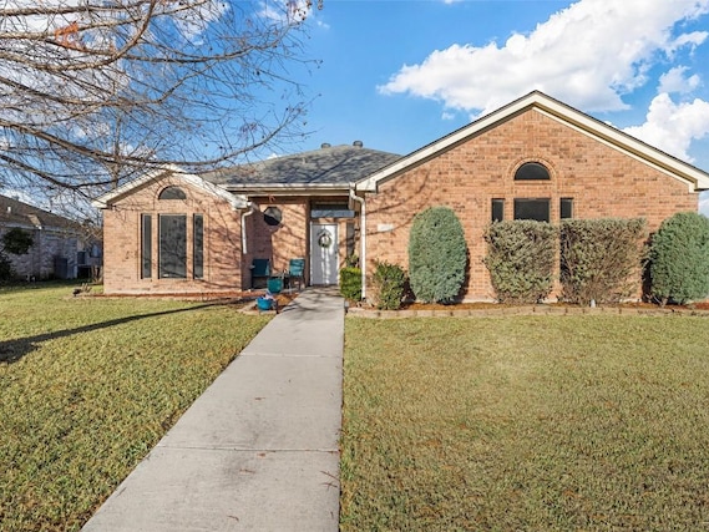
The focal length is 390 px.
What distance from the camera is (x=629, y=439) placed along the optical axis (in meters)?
3.32

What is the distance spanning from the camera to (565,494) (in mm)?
2584

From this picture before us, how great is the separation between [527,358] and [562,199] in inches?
236

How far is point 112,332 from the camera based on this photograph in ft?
22.8

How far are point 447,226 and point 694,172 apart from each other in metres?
6.25

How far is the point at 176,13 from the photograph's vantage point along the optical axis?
3627 millimetres

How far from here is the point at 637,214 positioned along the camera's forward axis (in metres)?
9.81

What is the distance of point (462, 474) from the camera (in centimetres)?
278

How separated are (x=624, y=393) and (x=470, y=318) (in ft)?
12.7

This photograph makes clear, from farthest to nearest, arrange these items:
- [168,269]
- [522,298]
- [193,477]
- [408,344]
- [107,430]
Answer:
[168,269] > [522,298] > [408,344] > [107,430] > [193,477]

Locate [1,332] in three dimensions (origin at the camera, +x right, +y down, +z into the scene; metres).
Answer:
(-6.38, 1.19, 6.85)

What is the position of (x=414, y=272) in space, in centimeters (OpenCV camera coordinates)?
(141, 15, 925)

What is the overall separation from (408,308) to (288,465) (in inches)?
253

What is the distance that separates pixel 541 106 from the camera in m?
9.71

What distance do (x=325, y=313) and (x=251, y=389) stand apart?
452 cm

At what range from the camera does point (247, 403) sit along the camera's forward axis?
4.10 meters

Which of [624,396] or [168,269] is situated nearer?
[624,396]

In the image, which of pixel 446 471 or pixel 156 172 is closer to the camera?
pixel 446 471

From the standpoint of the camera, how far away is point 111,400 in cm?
400

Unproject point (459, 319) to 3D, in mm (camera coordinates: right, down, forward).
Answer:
(2158, 1108, 8072)

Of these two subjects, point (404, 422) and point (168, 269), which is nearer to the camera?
point (404, 422)

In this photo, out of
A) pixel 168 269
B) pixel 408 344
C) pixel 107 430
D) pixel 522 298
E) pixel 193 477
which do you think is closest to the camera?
pixel 193 477

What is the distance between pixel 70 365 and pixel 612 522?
5.98 m
